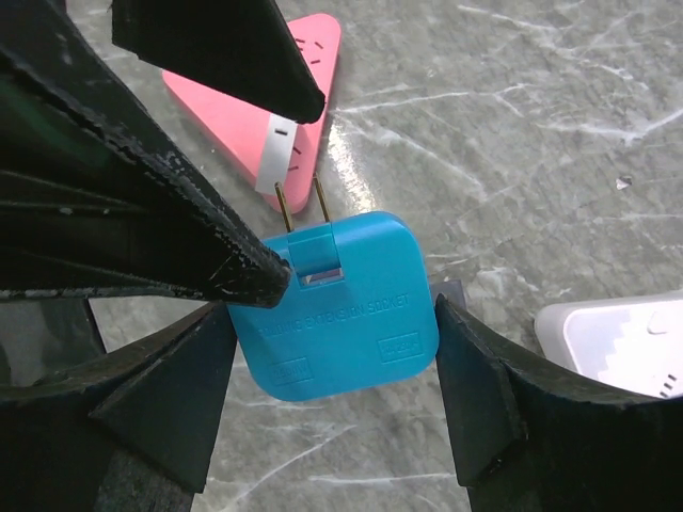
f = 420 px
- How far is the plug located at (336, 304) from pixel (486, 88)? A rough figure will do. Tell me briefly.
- About 280 millimetres apart.
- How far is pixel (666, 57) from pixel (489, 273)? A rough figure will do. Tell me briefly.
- About 237 millimetres apart.
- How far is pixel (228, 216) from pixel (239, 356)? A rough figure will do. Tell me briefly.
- About 247 millimetres apart.
